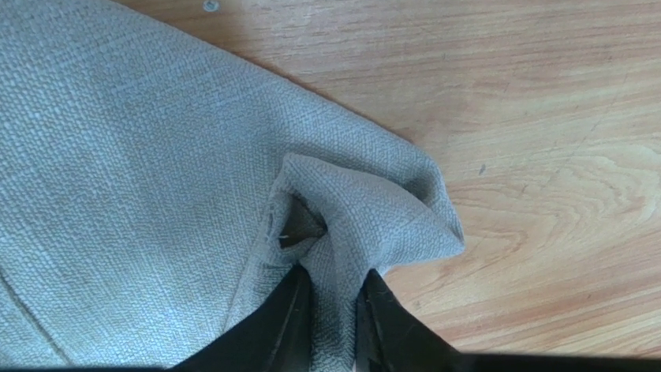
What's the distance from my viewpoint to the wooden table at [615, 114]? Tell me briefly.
About 15.9 cm from the camera.
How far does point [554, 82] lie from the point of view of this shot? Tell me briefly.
Close to 14.5 cm.
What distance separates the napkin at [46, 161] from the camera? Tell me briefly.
It's roughly 11.2 cm from the lens.
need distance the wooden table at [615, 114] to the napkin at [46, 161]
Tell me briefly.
Around 16.0 cm.
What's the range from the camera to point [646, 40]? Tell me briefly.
Maybe 14.7 cm.
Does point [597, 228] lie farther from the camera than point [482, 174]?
yes
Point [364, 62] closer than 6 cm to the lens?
no
